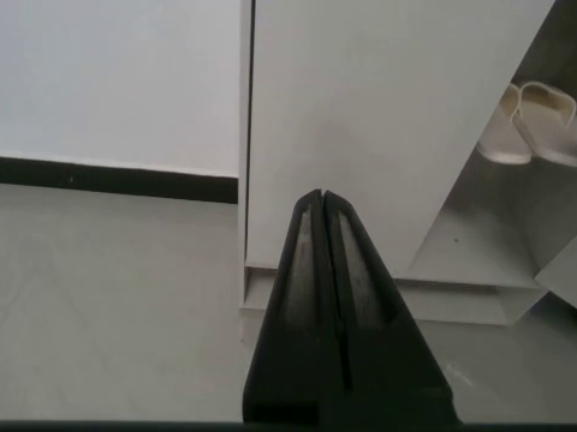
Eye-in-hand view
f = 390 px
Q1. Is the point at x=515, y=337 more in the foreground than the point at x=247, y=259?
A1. no

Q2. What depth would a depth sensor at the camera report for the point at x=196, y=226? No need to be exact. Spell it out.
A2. thirty inches

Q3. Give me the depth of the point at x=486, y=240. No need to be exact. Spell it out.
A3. twenty-six inches

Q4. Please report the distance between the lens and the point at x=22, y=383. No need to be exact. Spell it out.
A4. twenty-two inches

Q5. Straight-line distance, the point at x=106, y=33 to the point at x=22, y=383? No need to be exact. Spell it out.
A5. twenty inches

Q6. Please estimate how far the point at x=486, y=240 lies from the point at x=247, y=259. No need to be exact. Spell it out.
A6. sixteen inches

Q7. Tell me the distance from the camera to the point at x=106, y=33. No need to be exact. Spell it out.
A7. twenty-three inches

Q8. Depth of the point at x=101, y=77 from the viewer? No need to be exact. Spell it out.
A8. twenty-five inches

